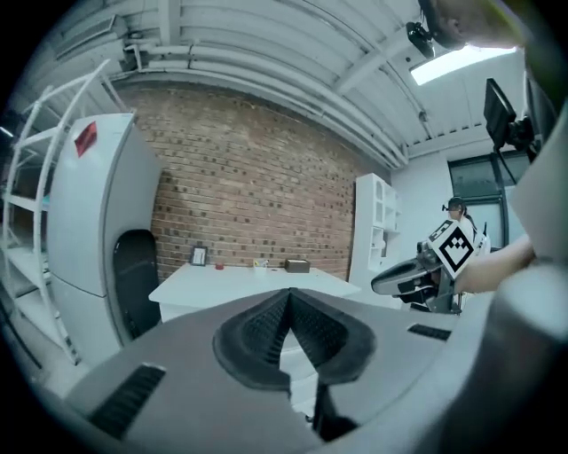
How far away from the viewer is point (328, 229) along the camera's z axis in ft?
4.815

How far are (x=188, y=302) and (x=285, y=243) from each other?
91.6cm

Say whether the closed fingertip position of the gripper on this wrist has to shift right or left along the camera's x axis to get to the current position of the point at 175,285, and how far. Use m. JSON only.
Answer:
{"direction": "left", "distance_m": 0.572}

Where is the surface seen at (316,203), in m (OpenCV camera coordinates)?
(0.330, -0.219, 1.399)

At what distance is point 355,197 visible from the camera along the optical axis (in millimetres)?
1686

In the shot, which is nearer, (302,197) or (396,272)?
(396,272)

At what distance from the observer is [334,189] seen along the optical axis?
150.9cm

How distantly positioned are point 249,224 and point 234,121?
994 millimetres

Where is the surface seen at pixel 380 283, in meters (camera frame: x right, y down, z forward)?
(0.164, 0.103, 0.192)

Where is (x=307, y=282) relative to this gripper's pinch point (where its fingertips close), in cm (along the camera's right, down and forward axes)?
(15.1, 37.1, 80.4)

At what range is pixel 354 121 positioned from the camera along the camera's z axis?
132.2 cm

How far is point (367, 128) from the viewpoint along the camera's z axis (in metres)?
1.349

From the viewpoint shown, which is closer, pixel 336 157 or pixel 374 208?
pixel 374 208

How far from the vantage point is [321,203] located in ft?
4.689

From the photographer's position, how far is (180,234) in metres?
0.882

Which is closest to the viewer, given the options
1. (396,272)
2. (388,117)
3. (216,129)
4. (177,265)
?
(396,272)

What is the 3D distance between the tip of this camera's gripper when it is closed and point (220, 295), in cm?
63.3

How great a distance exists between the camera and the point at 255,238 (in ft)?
3.715

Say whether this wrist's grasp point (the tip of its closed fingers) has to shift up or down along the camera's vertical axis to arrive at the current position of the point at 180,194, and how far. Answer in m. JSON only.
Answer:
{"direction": "up", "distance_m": 0.283}

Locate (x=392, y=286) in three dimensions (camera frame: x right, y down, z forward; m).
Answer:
(0.179, 0.106, 0.176)

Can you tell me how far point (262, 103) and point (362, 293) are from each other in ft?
7.841

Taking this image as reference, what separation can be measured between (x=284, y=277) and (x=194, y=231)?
30.86 inches

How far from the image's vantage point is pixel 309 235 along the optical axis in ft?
4.460

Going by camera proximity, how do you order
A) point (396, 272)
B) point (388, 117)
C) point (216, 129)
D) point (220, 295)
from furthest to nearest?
point (388, 117) > point (216, 129) > point (220, 295) > point (396, 272)

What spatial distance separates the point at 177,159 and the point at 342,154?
6.052ft

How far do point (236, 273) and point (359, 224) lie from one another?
1.439 m

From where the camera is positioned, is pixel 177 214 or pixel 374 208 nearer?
pixel 177 214
